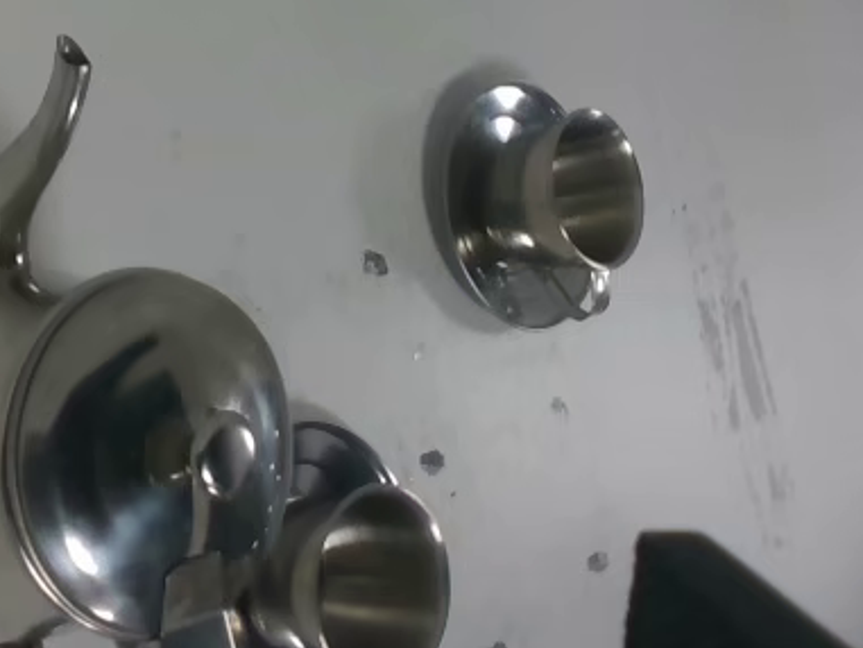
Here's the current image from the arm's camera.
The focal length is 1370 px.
[request] What's the sideways correction so the jaws line up with the teapot seen at x=39, y=449? (in inches) Answer in a sentence.
[reply] Centering the tool tip on the teapot seen at x=39, y=449 calls for a sideways translation of 1.8 inches left.
[request] I want to know how far the teapot seen at x=39, y=449 is from the camera. (in inches) Answer in a sentence.
[reply] The distance from the camera to the teapot seen at x=39, y=449 is 10.2 inches.
